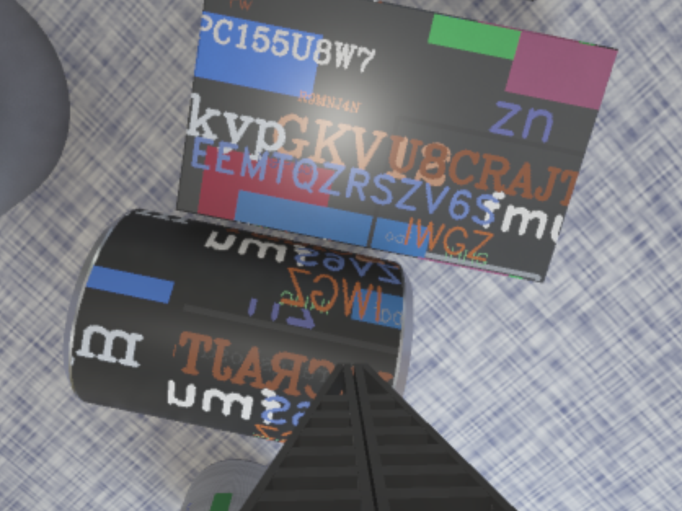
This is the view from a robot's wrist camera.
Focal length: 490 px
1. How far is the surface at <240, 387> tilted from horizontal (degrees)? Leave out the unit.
4
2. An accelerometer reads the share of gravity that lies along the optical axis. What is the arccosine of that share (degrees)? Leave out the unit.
16
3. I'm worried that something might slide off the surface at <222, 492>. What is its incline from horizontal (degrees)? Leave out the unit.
90
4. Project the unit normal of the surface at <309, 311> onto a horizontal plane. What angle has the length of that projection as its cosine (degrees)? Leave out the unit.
50
